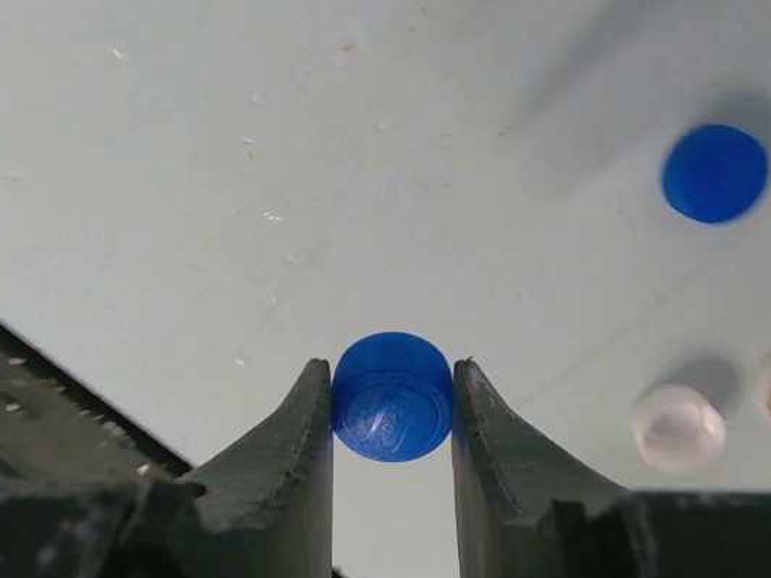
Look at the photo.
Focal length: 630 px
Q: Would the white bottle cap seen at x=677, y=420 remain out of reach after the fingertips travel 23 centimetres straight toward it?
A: no
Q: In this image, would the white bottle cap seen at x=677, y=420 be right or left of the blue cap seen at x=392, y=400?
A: right
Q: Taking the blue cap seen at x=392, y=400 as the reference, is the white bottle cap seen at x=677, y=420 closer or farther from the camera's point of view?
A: farther
